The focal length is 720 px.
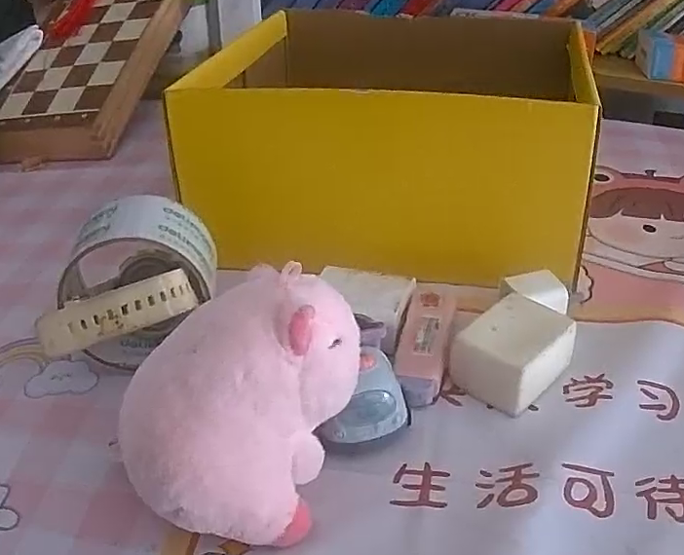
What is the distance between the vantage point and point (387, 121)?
1.239ft

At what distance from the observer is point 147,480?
25.9 centimetres

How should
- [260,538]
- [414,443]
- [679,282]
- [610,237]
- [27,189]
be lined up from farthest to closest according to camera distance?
[27,189], [610,237], [679,282], [414,443], [260,538]

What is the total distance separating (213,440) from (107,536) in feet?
0.278

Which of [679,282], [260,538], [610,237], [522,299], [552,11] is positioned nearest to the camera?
[260,538]

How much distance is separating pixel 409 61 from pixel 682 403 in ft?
1.158

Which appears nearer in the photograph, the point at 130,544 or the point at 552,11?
the point at 130,544

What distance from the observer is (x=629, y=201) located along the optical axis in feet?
1.690

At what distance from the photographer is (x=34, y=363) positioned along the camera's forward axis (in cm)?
39.3

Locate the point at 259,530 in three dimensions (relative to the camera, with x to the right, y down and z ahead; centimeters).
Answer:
(-3.3, 9.4, 26.3)

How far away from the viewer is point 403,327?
369 mm

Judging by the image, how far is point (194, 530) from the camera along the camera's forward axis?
10.38 inches

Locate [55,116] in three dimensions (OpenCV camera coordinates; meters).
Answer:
(-0.261, -0.150, 0.614)

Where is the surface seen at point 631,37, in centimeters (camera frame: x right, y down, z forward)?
(29.1, -26.2, 69.4)

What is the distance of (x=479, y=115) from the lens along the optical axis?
1.197ft

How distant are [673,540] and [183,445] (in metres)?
0.197

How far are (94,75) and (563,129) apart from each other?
45.6 centimetres

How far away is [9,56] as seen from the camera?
67.0 cm

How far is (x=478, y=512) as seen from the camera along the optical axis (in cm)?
28.3

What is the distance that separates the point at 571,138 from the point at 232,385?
0.219 meters

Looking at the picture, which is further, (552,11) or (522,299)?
(552,11)

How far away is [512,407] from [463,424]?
0.024 metres
